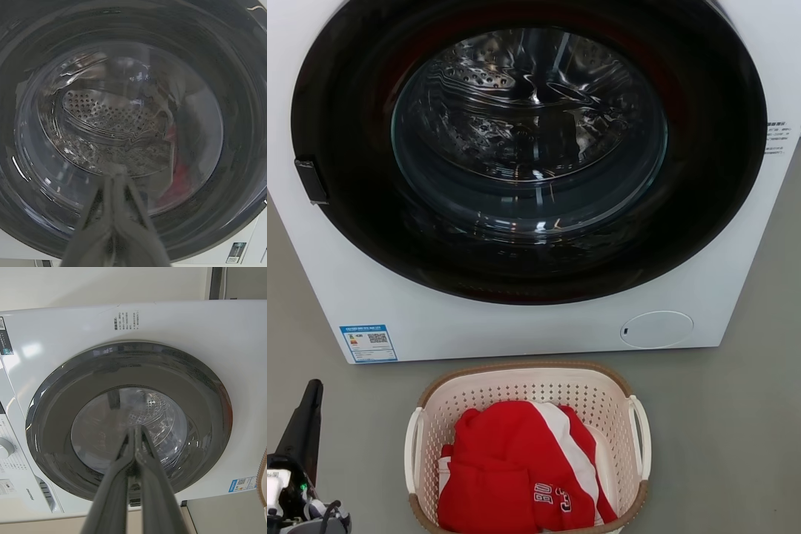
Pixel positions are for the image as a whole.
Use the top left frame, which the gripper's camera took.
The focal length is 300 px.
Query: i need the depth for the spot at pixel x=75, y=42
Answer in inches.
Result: Approximately 13.7 inches.
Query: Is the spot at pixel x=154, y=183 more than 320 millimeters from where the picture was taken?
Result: Yes.
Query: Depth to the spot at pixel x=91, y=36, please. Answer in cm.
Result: Approximately 34.4 centimeters.
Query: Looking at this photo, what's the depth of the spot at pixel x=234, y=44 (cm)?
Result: Approximately 33.0 centimeters.
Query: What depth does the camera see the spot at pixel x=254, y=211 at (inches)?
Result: Approximately 17.7 inches.
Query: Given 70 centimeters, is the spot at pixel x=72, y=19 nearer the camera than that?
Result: Yes.
